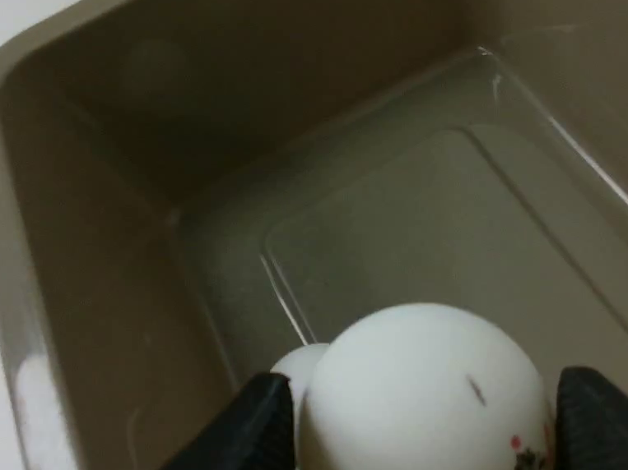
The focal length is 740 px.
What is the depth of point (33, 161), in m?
0.24
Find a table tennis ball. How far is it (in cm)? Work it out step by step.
Pixel: (427, 430)
Edges: (302, 410), (550, 410)
Apparent size = 550 - 302 = 248 px
True size: about 3.7 cm
Distance from the camera = focal length * true size / apparent size = 740 * 3.7 / 248 = 11.0 cm
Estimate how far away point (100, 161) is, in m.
0.29
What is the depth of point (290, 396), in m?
0.12
